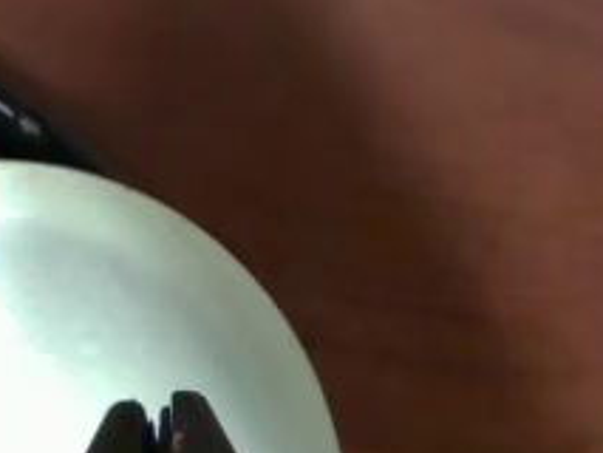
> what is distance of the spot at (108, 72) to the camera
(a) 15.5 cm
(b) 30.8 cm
(b) 30.8 cm
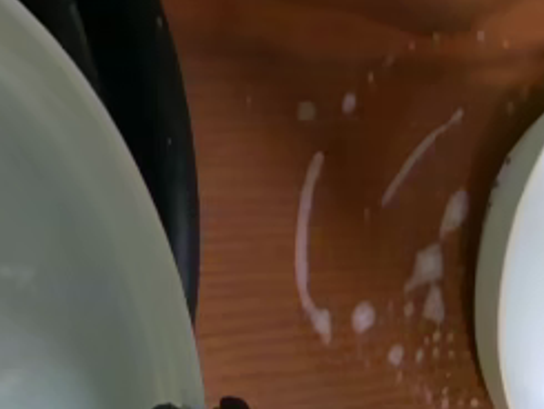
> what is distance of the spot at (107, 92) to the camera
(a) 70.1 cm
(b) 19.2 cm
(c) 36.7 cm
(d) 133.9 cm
(b) 19.2 cm
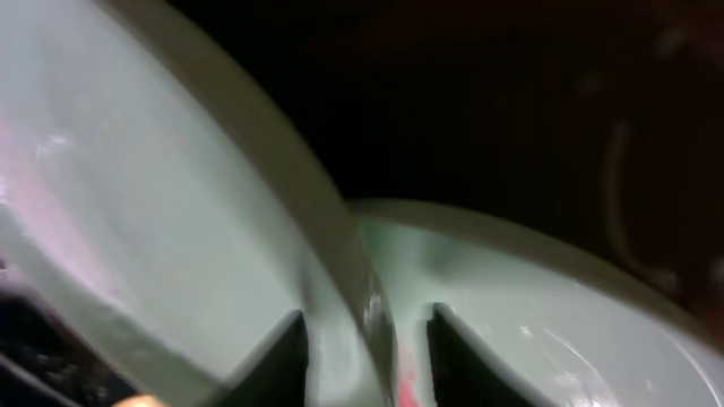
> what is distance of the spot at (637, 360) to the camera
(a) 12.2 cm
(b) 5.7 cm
(a) 12.2 cm
